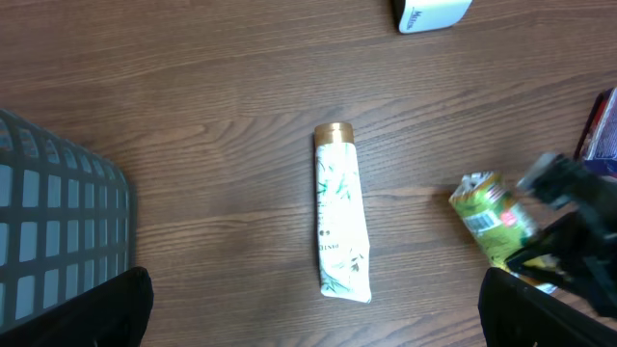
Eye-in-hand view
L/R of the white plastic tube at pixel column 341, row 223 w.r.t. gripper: right
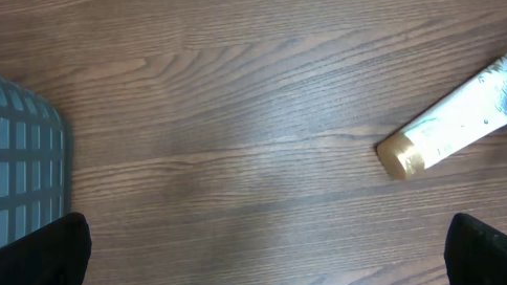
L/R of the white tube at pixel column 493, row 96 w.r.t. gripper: right
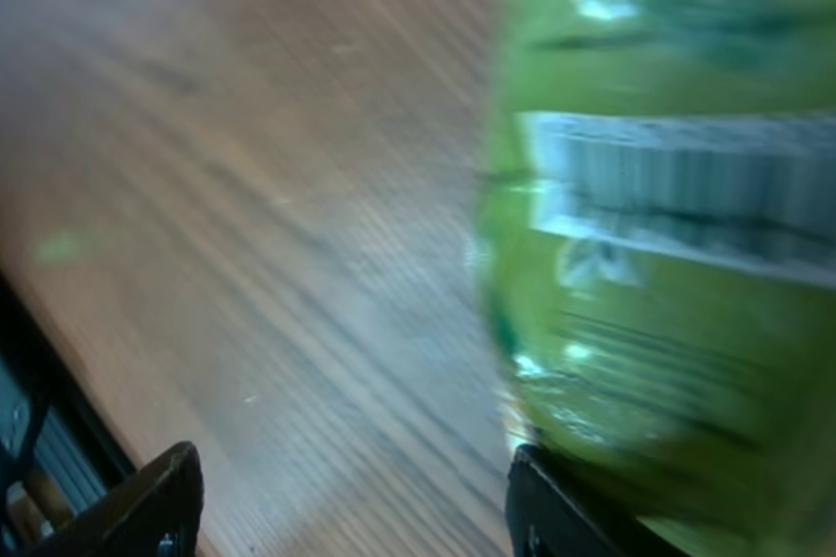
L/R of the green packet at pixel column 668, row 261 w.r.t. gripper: right
